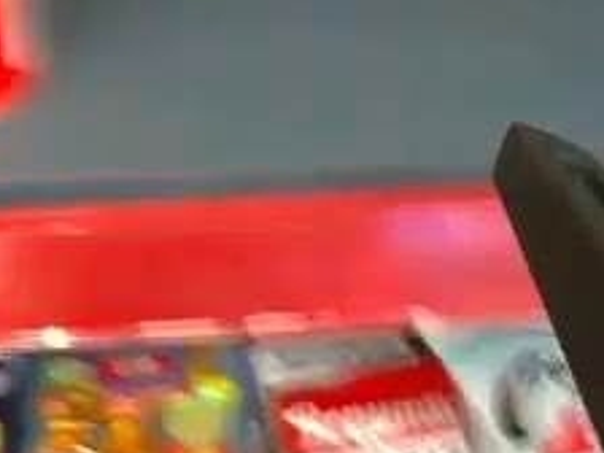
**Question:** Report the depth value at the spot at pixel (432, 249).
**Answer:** Approximately 252 mm.

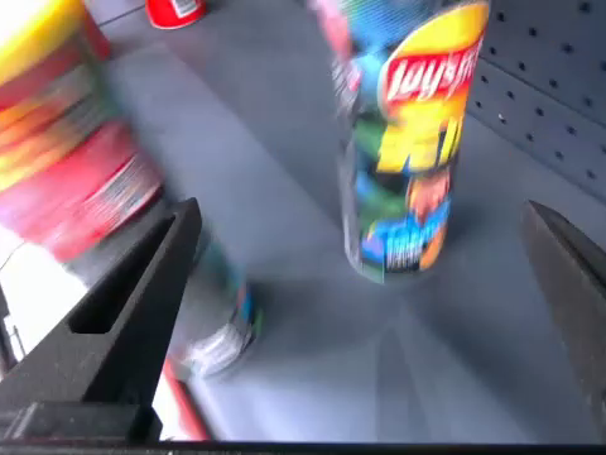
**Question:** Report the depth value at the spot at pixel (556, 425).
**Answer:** Approximately 201 mm.

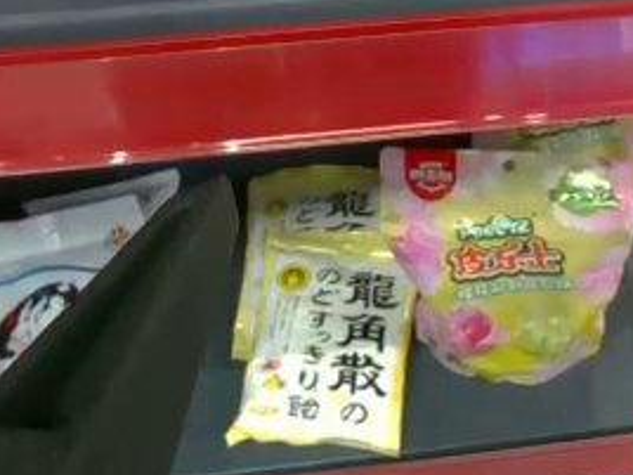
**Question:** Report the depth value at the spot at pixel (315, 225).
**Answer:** Approximately 693 mm.

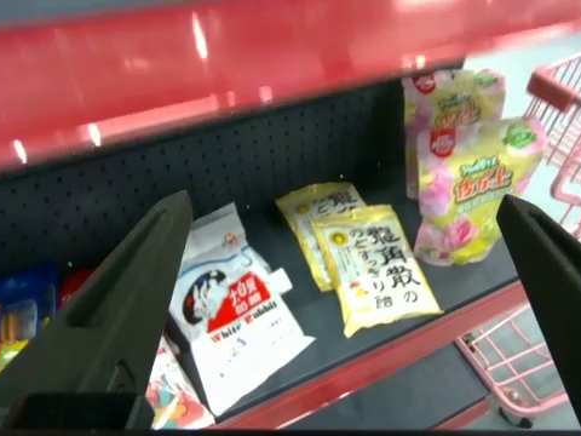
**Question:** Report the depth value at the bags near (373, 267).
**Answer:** Approximately 531 mm.

